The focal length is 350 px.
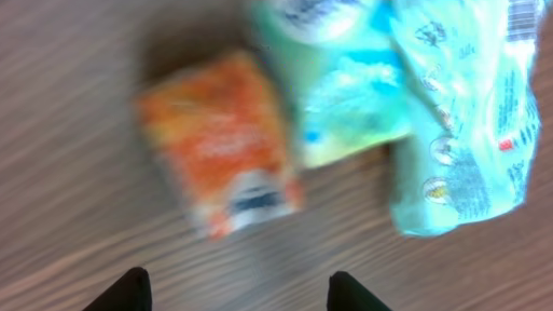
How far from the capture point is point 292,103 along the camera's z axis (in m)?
0.15

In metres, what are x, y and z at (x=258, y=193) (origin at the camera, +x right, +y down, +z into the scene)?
(-0.008, 0.017, 0.153)

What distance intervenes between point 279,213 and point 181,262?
7.2 centimetres

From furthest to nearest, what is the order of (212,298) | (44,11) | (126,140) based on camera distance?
1. (212,298)
2. (126,140)
3. (44,11)

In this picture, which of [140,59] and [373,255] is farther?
[373,255]

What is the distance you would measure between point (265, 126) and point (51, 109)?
0.10 metres

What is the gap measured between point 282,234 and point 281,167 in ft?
0.20

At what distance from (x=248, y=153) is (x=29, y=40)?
104 mm

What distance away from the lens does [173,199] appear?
177mm

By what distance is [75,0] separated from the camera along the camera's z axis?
0.454 feet

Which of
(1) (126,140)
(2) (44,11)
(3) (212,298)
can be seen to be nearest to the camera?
(2) (44,11)

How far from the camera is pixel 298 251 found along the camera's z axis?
20.4cm

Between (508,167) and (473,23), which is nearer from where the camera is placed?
(473,23)

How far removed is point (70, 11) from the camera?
0.456 feet

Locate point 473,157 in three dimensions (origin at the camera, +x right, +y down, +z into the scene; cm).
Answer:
(8.9, 0.1, 16.6)

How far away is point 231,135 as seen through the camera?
0.467 feet

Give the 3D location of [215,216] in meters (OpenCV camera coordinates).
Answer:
(-0.028, 0.027, 0.154)

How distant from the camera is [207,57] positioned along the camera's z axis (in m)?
0.16

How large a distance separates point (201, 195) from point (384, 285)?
0.14m

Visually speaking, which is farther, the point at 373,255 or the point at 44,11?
the point at 373,255

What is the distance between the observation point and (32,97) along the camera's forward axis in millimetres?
147

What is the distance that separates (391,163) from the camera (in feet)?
0.65

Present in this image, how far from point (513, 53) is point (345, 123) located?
3.13 inches
